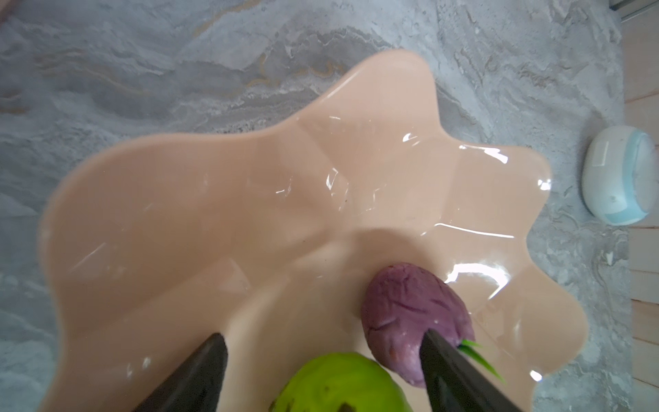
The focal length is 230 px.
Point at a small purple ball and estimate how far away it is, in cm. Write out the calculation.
Pixel: (410, 304)
Edge pixels: (374, 356), (447, 285)
Apparent span = √((447 - 374)² + (356 - 285)²) = 102 px
Real span ≈ 5.2 cm
Depth = focal length × real span / apparent span = 230 × 5.2 / 102 = 11.7 cm
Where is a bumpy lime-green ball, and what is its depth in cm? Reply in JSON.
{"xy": [342, 382], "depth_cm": 9.9}
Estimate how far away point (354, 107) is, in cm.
8.6
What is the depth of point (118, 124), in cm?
10.4
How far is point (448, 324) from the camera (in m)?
0.11
